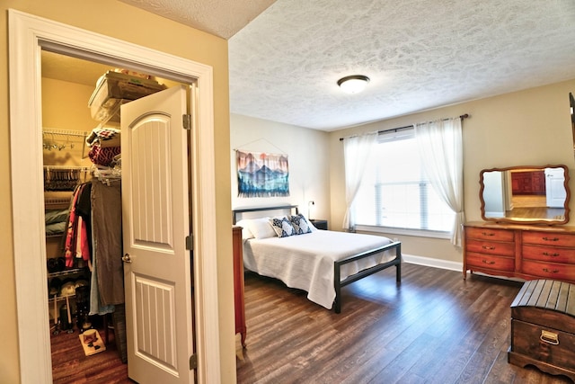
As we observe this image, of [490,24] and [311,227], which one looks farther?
[311,227]

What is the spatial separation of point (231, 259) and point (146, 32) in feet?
4.45

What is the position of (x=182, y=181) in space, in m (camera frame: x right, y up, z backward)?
(-0.62, 0.06, -1.62)

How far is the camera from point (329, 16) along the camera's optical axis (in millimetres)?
2055

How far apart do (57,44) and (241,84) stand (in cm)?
229

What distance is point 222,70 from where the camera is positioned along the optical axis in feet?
5.62

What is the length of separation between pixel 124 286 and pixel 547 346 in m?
3.13

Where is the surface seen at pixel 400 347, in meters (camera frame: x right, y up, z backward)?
(0.97, -1.33, -2.36)

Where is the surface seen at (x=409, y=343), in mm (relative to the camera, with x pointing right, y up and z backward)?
(1072, -1329, -2422)

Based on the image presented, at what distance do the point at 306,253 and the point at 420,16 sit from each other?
254 centimetres

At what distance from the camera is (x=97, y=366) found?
2.18 metres

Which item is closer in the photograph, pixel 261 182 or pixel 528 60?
pixel 528 60

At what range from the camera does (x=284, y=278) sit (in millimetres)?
3568

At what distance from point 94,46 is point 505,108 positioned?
481 centimetres

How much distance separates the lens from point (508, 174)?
388 centimetres

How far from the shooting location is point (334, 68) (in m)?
2.95

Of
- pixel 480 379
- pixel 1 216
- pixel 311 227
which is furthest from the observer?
pixel 311 227

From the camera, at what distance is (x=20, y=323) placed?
1.09 meters

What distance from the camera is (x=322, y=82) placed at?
10.8 feet

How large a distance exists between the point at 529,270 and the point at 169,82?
4.50m

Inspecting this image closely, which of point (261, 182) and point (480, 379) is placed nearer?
point (480, 379)

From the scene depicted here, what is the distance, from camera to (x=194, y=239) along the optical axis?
163 centimetres

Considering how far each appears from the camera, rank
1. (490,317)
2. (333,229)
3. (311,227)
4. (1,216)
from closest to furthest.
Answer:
(1,216)
(490,317)
(311,227)
(333,229)
